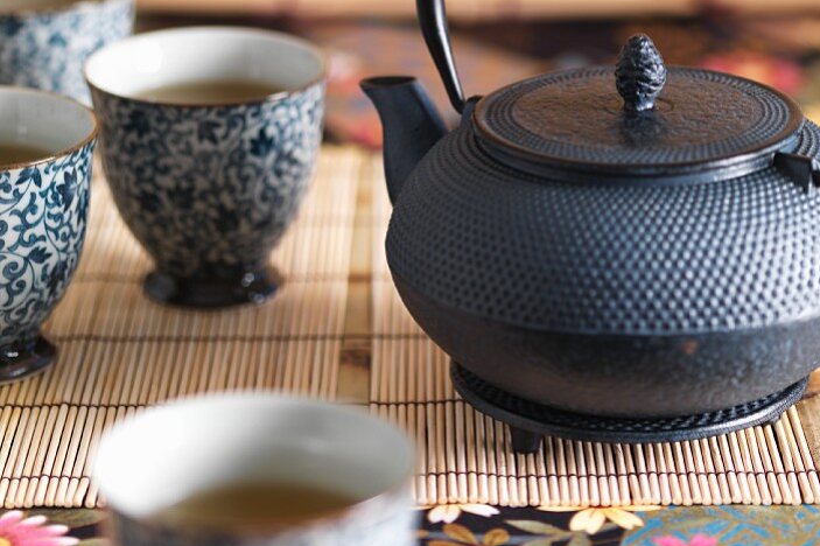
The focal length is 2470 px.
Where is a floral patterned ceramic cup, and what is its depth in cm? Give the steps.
Position in the image: (208, 154)
Endpoints: (205, 28), (214, 306)
Apparent size = sqrt((214 - 205)^2 + (306 - 28)^2) = 278 px
Real size: about 9.8 cm
Distance from the camera = focal length * real size / apparent size = 2470 * 9.8 / 278 = 87.1 cm
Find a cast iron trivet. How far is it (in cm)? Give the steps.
Position in the image: (611, 427)
Endpoints: (460, 394), (796, 401)
Apparent size = sqrt((796 - 460)^2 + (401 - 394)^2) = 336 px
Real size: about 10.4 cm
Distance from the camera = focal length * real size / apparent size = 2470 * 10.4 / 336 = 76.5 cm
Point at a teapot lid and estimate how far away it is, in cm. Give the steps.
Position in the image: (637, 121)
Endpoints: (472, 119), (800, 121)
Apparent size = sqrt((800 - 472)^2 + (121 - 119)^2) = 328 px
Real size: about 10.2 cm
Distance from the camera = focal length * real size / apparent size = 2470 * 10.2 / 328 = 76.8 cm
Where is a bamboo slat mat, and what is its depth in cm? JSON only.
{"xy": [586, 467], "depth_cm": 77.5}
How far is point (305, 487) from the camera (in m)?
0.66
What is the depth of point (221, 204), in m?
0.86
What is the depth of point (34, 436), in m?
0.80
